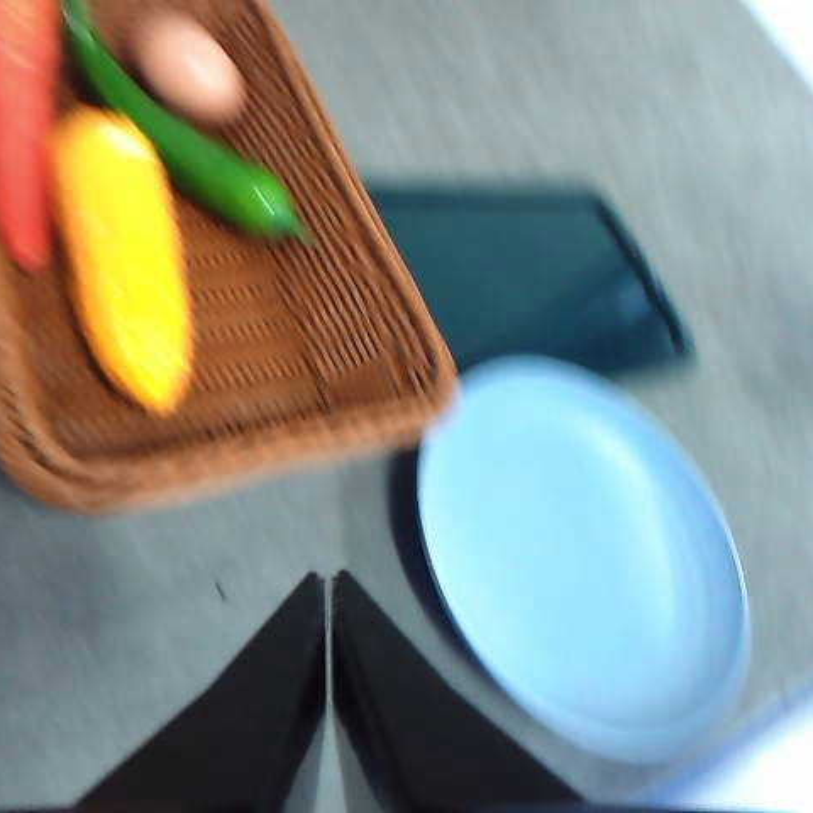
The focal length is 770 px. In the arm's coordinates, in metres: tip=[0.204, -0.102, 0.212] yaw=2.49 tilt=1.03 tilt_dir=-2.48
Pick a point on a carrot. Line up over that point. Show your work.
Carrot: pixel (12, 119)
Going straight down, the gripper lands at: (121, 796)
Error right in the picture ≈ -0.095 m
Error up in the picture ≈ 0.250 m
Picture right, in the arm's axes = (cos(yaw), sin(yaw)) = (cos(2.49), sin(2.49)) = (-0.795, 0.606)
Picture up, in the arm's axes = (-sin(yaw), cos(yaw)) = (-0.606, -0.795)
Move = error right × picture right + error up × picture up = -0.095 × (-0.795, 0.606) + 0.250 × (-0.606, -0.795) = (-0.076, -0.256) m
Target = tip + move = (0.204, -0.102) + (-0.076, -0.256) = (0.128, -0.358) m
Distance to move = √((-0.076)² + (-0.256)²) = 0.267 m
Lined up already (within 0.02 m)? 0.267 ≥ 0.02, so no
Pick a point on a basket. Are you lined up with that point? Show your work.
Basket: pixel (332, 365)
Going straight down, the gripper lands at: (121, 796)
Error right in the picture ≈ 0.068 m
Error up in the picture ≈ 0.189 m
Picture right, in the arm's axes = (cos(yaw), sin(yaw)) = (cos(2.49), sin(2.49)) = (-0.795, 0.606)
Picture up, in the arm's axes = (-sin(yaw), cos(yaw)) = (-0.606, -0.795)
Move = error right × picture right + error up × picture up = 0.068 × (-0.795, 0.606) + 0.189 × (-0.606, -0.795) = (-0.169, -0.109) m
Target = tip + move = (0.204, -0.102) + (-0.169, -0.109) = (0.035, -0.211) m
Distance to move = √((-0.169)² + (-0.109)²) = 0.201 m
Lined up (within 0.02 m)? 0.201 ≥ 0.02, so no
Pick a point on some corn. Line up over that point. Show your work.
Corn: pixel (122, 254)
Going straight down, the gripper lands at: (121, 796)
Error right in the picture ≈ -0.039 m
Error up in the picture ≈ 0.185 m
Picture right, in the arm's axes = (cos(yaw), sin(yaw)) = (cos(2.49), sin(2.49)) = (-0.795, 0.606)
Picture up, in the arm's axes = (-sin(yaw), cos(yaw)) = (-0.606, -0.795)
Move = error right × picture right + error up × picture up = -0.039 × (-0.795, 0.606) + 0.185 × (-0.606, -0.795) = (-0.081, -0.171) m
Target = tip + move = (0.204, -0.102) + (-0.081, -0.171) = (0.123, -0.273) m
Distance to move = √((-0.081)² + (-0.171)²) = 0.189 m
Lined up already (within 0.02 m)? 0.189 ≥ 0.02, so no
